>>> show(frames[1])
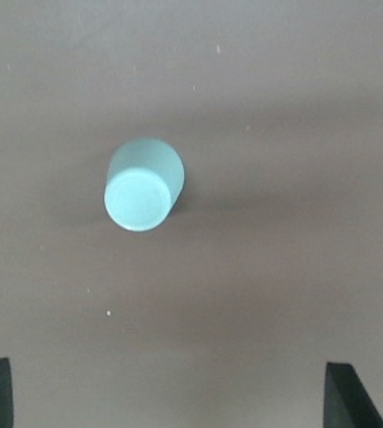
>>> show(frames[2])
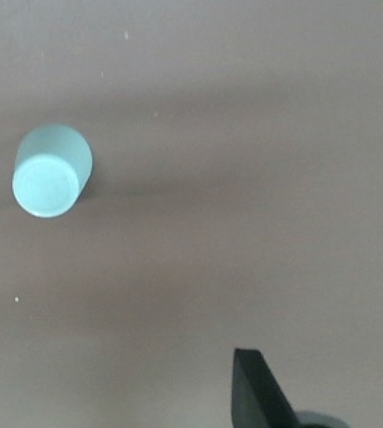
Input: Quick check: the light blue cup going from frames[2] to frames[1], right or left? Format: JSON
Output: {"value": "right"}
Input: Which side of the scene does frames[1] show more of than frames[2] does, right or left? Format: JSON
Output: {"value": "left"}
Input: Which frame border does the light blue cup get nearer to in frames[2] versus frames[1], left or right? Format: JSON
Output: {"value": "left"}
